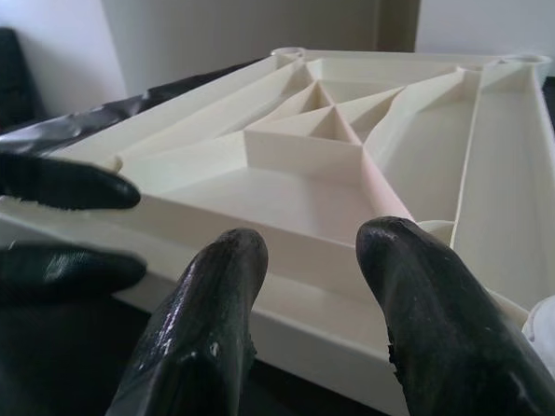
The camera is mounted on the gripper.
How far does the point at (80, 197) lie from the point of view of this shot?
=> 0.193m
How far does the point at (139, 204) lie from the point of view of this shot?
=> 0.207m
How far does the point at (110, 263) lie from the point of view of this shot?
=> 0.158m
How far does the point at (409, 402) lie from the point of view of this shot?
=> 0.071m
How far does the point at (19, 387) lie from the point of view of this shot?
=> 0.167m
